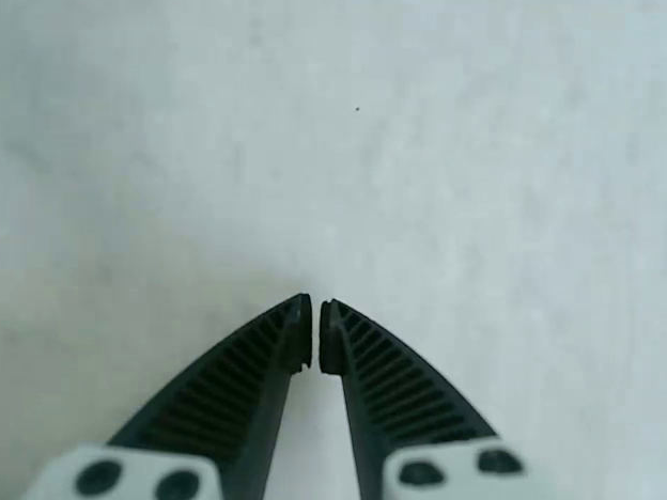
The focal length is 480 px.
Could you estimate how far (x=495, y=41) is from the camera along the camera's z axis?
14.0 cm

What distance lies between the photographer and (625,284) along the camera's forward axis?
5.28 inches

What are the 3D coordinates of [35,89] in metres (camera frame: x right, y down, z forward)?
(-0.084, -0.045, 0.138)

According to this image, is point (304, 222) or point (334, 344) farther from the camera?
point (304, 222)

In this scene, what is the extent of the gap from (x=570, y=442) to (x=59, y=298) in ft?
0.48

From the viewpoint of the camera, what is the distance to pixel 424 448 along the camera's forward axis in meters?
0.08

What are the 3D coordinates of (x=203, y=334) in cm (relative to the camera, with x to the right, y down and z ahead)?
(-3.5, 2.3, 13.3)

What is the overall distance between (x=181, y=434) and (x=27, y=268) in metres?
0.08

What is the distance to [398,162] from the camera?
13.7 centimetres

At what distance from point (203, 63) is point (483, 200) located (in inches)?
3.48

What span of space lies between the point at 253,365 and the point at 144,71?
0.09 m

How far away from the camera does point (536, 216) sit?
0.445 feet

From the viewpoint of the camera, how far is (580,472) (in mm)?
131

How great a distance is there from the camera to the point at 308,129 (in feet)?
0.45

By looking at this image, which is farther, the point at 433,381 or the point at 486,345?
the point at 486,345

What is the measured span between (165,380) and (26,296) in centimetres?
4.4

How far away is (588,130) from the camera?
138 mm

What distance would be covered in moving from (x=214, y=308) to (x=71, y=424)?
0.05 meters

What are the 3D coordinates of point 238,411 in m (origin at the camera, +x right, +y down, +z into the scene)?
(-0.018, 0.031, 0.092)

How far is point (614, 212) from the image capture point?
5.35 inches
